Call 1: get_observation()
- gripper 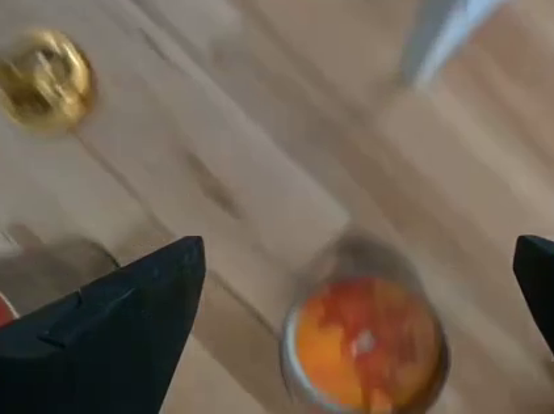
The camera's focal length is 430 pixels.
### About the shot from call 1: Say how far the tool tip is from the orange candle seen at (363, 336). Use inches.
around 4.4 in

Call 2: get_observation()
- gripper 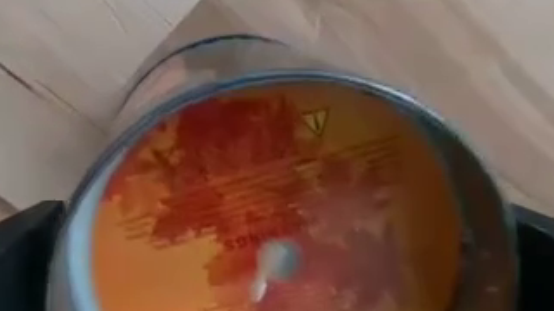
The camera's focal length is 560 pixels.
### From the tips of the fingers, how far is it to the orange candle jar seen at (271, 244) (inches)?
around 0.3 in

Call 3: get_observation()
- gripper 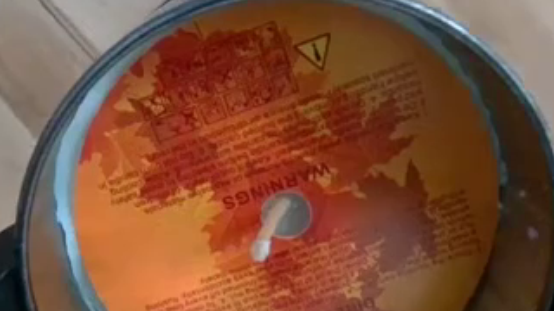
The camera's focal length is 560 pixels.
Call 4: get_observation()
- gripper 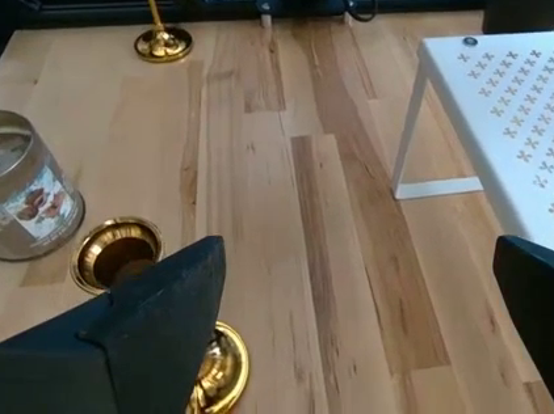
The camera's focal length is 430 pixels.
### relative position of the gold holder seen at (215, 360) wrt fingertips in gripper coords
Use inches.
left by 3.3 in, down by 6.0 in, forward by 4.8 in

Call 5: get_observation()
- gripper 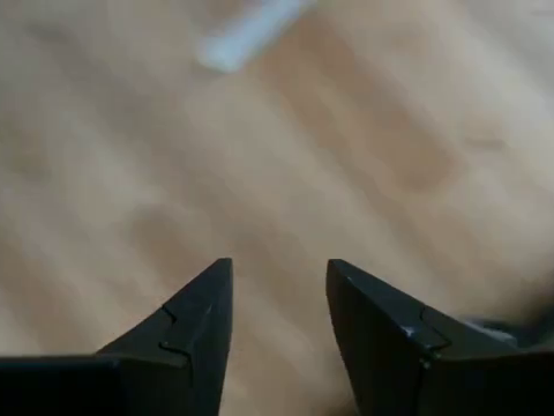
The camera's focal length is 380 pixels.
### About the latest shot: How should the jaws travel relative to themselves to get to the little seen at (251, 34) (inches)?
left by 0.4 in, up by 3.0 in, forward by 6.3 in

